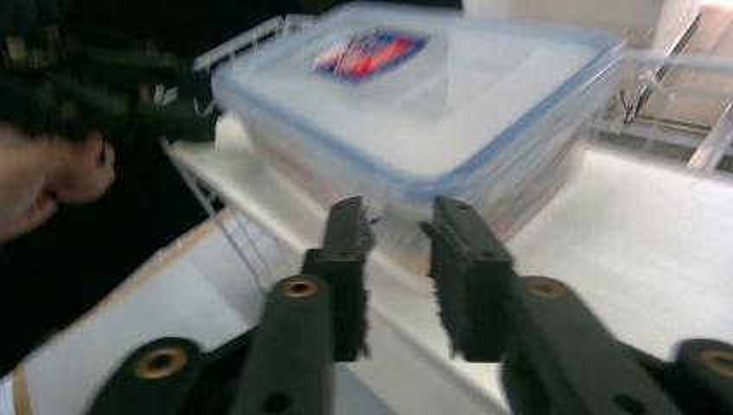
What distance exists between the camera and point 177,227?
1294 millimetres

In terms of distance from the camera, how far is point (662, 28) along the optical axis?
4.149 feet

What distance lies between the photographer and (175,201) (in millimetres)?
1258

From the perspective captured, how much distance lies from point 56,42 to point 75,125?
0.247 ft

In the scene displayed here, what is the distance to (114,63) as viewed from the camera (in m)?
0.238

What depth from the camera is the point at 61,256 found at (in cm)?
109.1

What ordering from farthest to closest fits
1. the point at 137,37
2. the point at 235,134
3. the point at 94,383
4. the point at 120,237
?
the point at 120,237
the point at 137,37
the point at 94,383
the point at 235,134

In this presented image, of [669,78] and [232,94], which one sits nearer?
[232,94]

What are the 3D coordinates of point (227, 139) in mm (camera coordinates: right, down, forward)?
(-117, -57, 316)

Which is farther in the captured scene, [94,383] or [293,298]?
[94,383]

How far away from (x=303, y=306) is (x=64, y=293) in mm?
1419

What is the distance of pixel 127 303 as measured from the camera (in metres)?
0.494

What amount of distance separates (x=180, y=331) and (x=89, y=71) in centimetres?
31.1

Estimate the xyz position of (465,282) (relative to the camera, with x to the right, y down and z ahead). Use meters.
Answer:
(0.020, 0.015, 0.076)

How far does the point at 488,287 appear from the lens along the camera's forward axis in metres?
0.075

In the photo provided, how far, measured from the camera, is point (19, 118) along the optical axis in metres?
0.195

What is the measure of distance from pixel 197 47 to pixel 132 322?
94.0 cm
